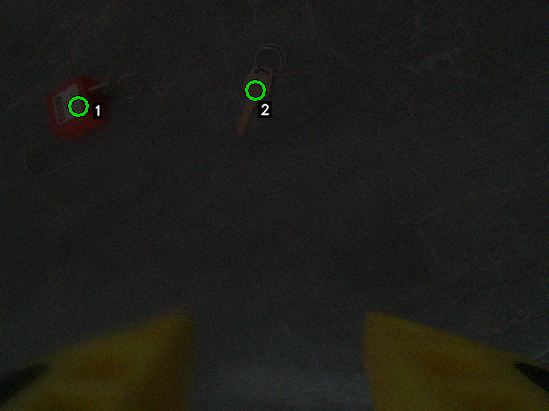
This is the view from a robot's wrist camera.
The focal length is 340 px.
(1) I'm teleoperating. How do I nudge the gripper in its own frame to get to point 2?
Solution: 1.7 centimeters left / 3.9 centimeters up / 18.8 centimeters forward
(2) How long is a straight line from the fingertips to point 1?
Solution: About 27.2 centimeters
